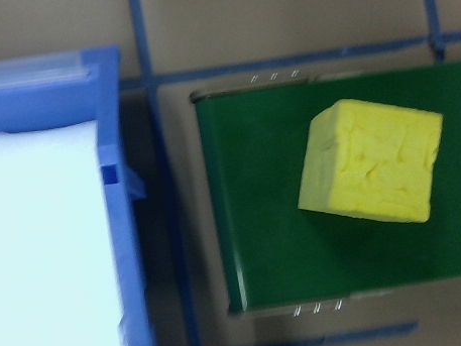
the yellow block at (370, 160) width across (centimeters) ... 7.7
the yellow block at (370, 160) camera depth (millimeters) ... 269
